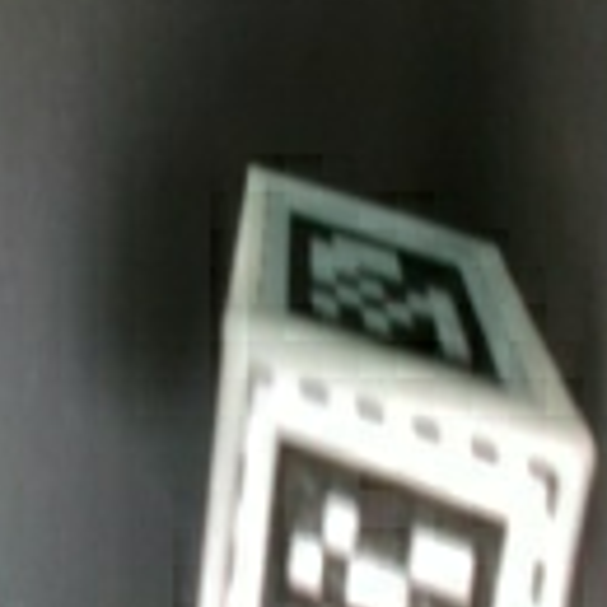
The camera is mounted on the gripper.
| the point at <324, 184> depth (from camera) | 9.0 centimeters |
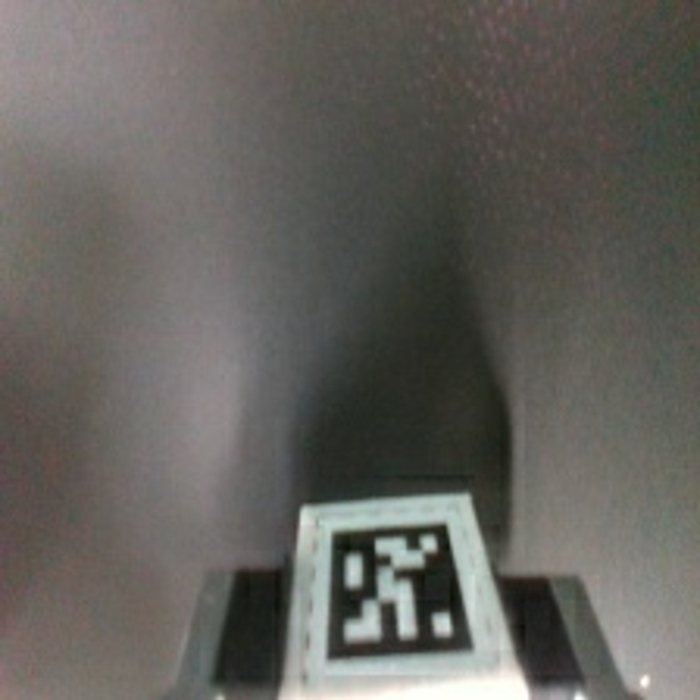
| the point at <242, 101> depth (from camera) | 7.9 centimeters |
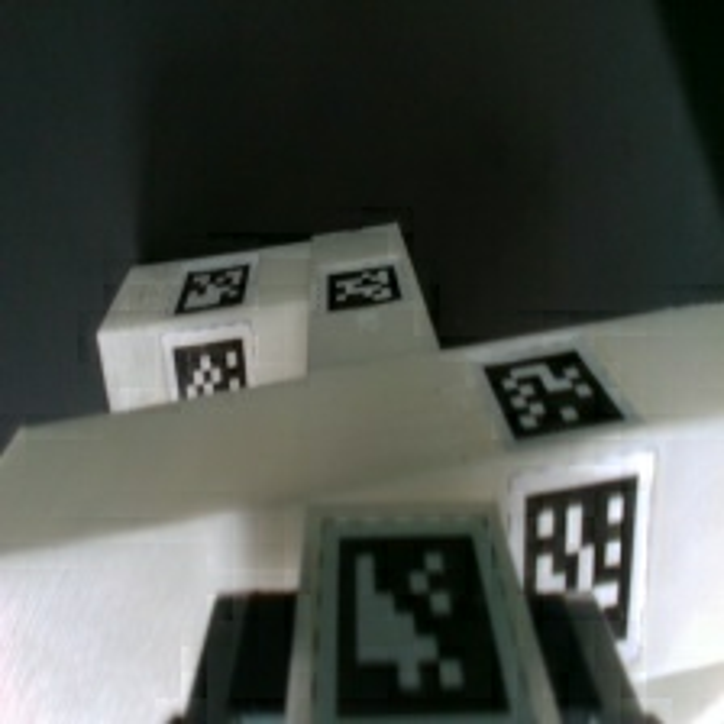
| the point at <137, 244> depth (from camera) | 17.6 centimeters |
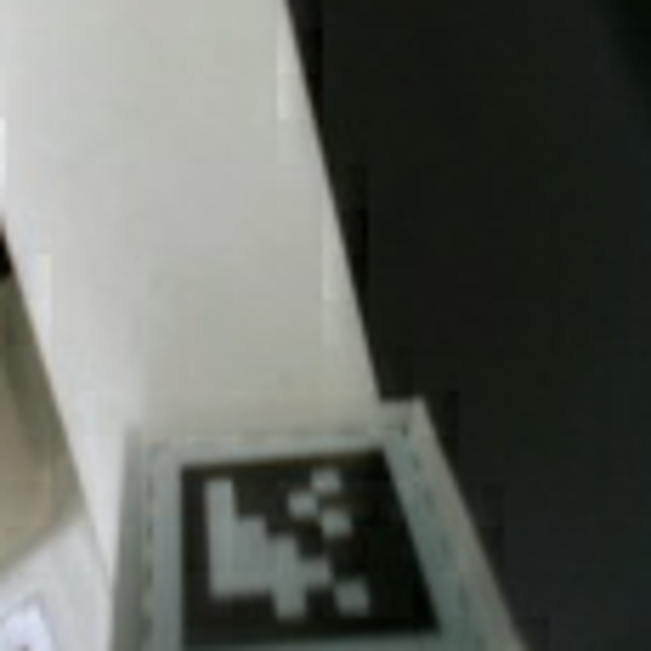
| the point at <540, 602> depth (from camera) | 20.8 centimeters |
